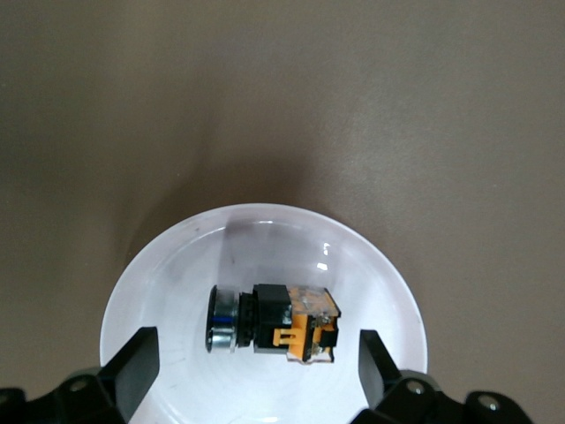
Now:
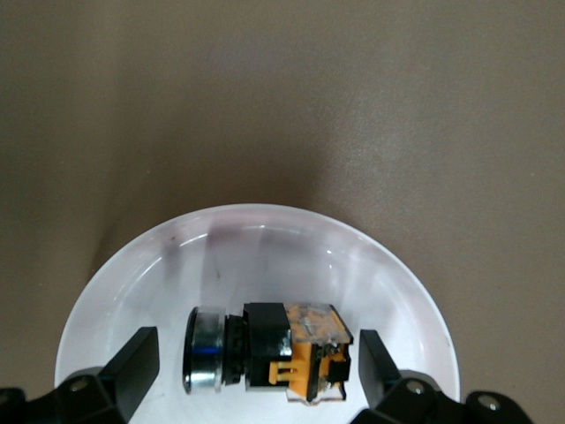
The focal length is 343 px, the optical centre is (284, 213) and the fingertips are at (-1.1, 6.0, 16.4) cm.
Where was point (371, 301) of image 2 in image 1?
[357, 286]
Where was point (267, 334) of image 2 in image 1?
[273, 307]
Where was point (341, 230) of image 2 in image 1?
[335, 227]
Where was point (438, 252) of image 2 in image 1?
[415, 248]
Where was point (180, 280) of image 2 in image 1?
[202, 264]
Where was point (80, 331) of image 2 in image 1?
[121, 304]
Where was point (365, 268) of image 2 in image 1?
[354, 258]
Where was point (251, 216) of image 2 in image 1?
[261, 214]
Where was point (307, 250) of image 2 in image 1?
[307, 242]
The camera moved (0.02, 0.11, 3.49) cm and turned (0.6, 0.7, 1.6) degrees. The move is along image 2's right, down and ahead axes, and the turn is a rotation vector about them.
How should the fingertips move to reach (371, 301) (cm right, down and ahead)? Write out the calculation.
Match in image 1: (357, 286)
Lens distortion: small
Without the rotation = (357, 286) rotated by (-0.6, -0.7, -1.6) degrees = (355, 288)
Parallax in x = 355 - 371 = -16 px
Pixels from centre = 355 - 284 = 71 px
Depth = (focal length * move right - pixels from centre * move ahead) / parallax = (343 * 0.02 - 71 * 3.49) / (-16) = (6.86 - 247.79) / (-16) = -240.93 / (-16) = 15.1 cm
Right of the camera = (x - centre x) * depth / focal length = (371 - 284) * 15.1 / 343 = 3.8 cm
Down from the camera = (y - centre y) * depth / focal length = (301 - 213) * 15.1 / 343 = 3.9 cm
From the fingertips = (right, down, depth) - fingertips = (3.8, 3.9, 15.1) - (-1.1, 6.0, 16.4) = (4.9, -2.1, -1.3) cm
Between the fingers? no
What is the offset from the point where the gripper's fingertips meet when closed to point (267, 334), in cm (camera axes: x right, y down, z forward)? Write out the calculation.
Match in image 1: (273, 307)
Lens distortion: small
Without the rotation = (273, 307) rotated by (-0.6, -0.7, -1.6) degrees = (271, 311)
Parallax in y = 311 - 334 = -23 px
Pixels from centre = 311 - 213 = 98 px
Depth = (focal length * move down - pixels from centre * move ahead) / parallax = (343 * 0.11 - 98 * 3.49) / (-23) = (37.73 - 342.02) / (-23) = -304.29 / (-23) = 13.2 cm
Right of the camera = (x - centre x) * depth / focal length = (267 - 284) * 13.2 / 343 = -0.7 cm
Down from the camera = (y - centre y) * depth / focal length = (334 - 213) * 13.2 / 343 = 4.7 cm
From the fingertips = (right, down, depth) - fingertips = (-0.7, 4.7, 13.2) - (-1.1, 6.0, 16.4) = (0.4, -1.3, -3.2) cm
Between the fingers? maybe
